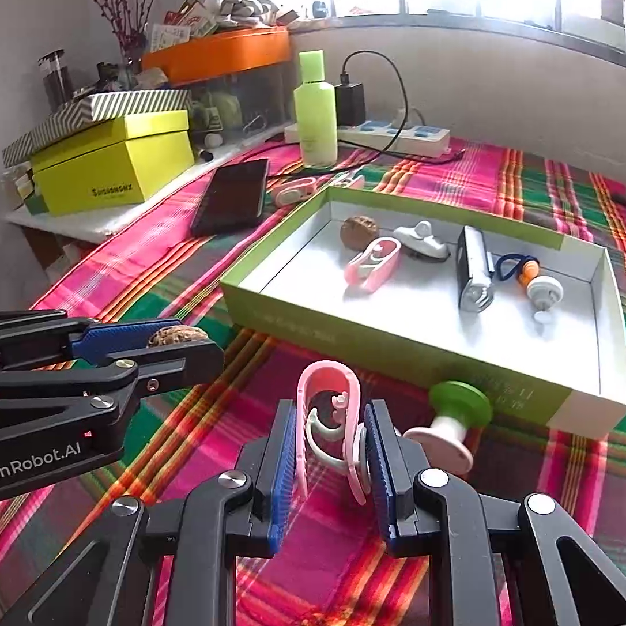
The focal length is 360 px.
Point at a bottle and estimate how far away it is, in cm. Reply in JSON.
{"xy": [316, 98], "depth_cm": 35.9}
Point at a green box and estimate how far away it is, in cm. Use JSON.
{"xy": [280, 303], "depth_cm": 19.2}
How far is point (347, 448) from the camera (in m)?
0.104
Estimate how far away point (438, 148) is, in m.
0.419
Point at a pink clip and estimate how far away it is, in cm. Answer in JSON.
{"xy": [373, 267], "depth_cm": 23.8}
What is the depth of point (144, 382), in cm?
10.7
